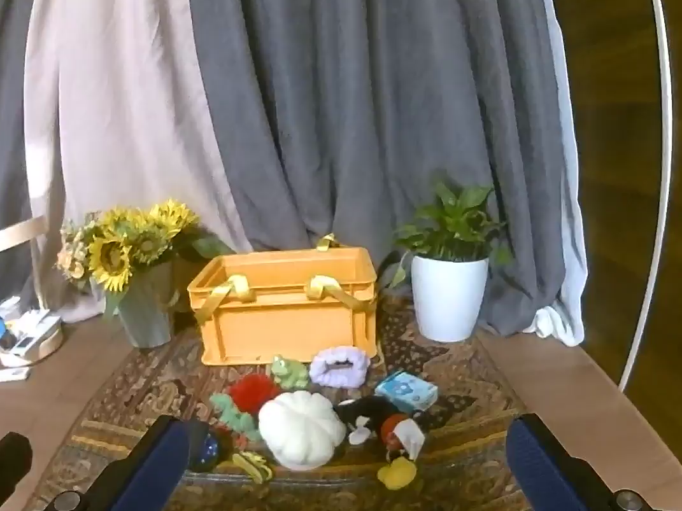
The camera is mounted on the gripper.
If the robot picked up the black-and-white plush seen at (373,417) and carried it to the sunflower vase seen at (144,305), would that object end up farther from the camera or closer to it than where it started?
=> farther
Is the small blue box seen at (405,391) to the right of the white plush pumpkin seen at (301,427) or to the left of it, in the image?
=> right
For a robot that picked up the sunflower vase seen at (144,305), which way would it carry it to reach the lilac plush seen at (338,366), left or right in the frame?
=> right
